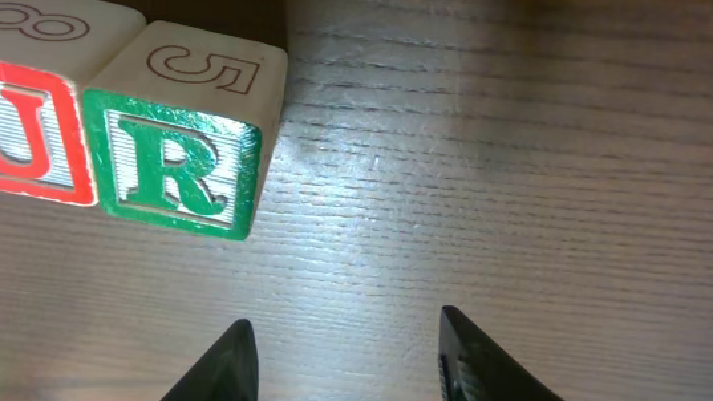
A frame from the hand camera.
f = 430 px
Comparing how far the surface at (x=619, y=4) and the surface at (x=4, y=72) are from the camera, the farther is the surface at (x=619, y=4).
Relative to the camera, the surface at (x=494, y=308) is deeper than the surface at (x=506, y=369) by 3.4 inches.
The distance between the lens and the surface at (x=406, y=5) is 3.3 inches.
